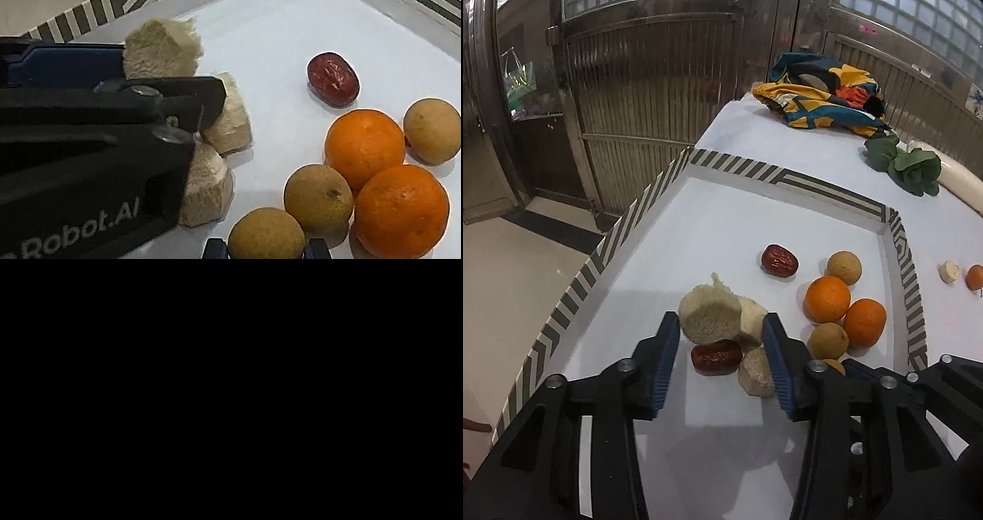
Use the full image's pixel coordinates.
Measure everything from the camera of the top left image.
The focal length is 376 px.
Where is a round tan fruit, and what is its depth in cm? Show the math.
Location: (266, 241)
Edges: (227, 243), (304, 240)
Apparent size = √((304 - 227)² + (243 - 240)²) = 77 px
Actual size ≈ 2.5 cm
Depth = focal length · actual size / apparent size = 376 · 2.5 / 77 = 12.2 cm
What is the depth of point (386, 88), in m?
0.181
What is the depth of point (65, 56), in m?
0.115
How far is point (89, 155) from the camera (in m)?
0.052
